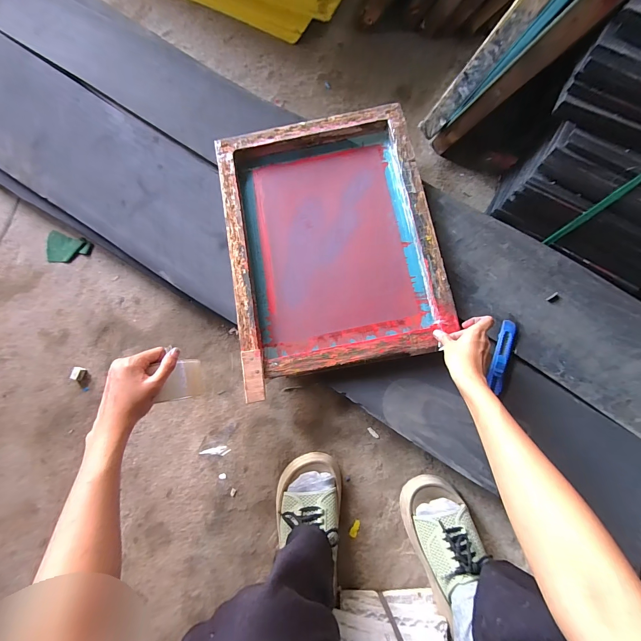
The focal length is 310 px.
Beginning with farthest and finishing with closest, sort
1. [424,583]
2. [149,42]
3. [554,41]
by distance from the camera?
[149,42] > [424,583] > [554,41]

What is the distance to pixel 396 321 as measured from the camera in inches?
21.33

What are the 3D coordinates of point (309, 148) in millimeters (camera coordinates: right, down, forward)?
(-21, -336, 611)

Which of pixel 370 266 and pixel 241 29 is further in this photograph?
pixel 241 29

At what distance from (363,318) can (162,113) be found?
1.934ft

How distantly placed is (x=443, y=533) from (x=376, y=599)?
149 mm

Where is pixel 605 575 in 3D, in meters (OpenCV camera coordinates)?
(0.206, 0.184, 0.226)

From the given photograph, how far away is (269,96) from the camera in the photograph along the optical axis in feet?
2.37

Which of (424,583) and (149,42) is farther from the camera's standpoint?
(149,42)

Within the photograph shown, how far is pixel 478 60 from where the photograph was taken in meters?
0.47

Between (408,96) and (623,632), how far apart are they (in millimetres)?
876

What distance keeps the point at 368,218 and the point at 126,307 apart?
0.50m

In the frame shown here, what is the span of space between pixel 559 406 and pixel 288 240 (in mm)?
538

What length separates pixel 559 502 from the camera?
10.75 inches

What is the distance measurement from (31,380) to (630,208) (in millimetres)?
1024

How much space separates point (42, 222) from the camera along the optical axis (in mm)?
649

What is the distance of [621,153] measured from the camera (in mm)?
409

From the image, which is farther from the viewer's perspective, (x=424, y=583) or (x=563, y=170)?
(x=424, y=583)

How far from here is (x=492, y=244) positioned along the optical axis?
0.56 meters

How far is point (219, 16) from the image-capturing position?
2.509 feet

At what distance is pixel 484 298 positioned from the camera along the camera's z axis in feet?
1.77

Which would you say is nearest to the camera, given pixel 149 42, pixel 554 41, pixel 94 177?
pixel 554 41

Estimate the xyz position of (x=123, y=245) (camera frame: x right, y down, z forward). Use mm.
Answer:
(-369, -142, 588)
